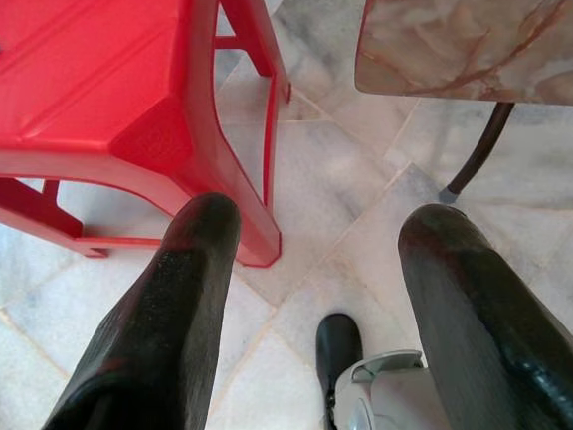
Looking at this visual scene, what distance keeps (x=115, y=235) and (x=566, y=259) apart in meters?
0.76

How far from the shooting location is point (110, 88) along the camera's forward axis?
9.58 inches

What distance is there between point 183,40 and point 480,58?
11.30 inches

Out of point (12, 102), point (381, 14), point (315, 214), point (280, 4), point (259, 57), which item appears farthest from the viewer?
point (280, 4)

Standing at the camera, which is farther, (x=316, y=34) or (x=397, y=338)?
(x=316, y=34)

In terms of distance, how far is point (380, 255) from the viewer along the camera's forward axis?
0.66 metres

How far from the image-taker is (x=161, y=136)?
10.02 inches

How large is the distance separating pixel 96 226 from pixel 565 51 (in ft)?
2.27

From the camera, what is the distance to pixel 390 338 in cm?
63.4

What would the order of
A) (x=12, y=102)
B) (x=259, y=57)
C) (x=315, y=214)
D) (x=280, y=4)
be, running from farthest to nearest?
(x=280, y=4) → (x=315, y=214) → (x=259, y=57) → (x=12, y=102)

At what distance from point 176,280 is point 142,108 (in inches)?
7.97

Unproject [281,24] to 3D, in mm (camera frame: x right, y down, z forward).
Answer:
(-11, -365, 755)

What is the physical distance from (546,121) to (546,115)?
11mm

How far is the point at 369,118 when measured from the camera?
2.318 ft

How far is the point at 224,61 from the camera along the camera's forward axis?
28.94 inches

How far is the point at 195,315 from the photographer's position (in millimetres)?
62

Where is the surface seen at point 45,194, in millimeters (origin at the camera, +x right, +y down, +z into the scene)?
(-313, -27, 516)

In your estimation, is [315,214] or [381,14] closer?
[381,14]

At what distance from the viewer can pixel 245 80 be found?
729 millimetres

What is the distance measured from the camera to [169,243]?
0.253 feet

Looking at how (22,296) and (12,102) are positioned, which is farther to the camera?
(22,296)

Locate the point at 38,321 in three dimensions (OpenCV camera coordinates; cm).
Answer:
(-41.9, 17.9, 67.4)

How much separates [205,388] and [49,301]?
0.73m
